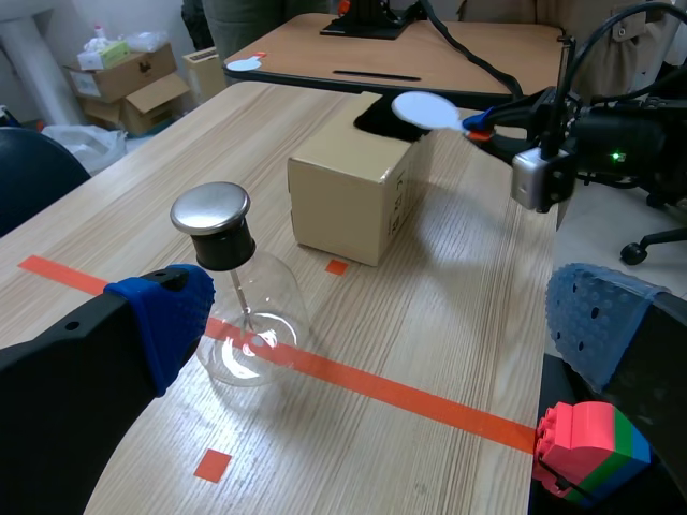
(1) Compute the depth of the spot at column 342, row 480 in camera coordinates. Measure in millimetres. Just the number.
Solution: 288
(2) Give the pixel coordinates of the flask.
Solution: column 240, row 311
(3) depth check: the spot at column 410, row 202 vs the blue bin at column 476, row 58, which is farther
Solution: blue bin not found
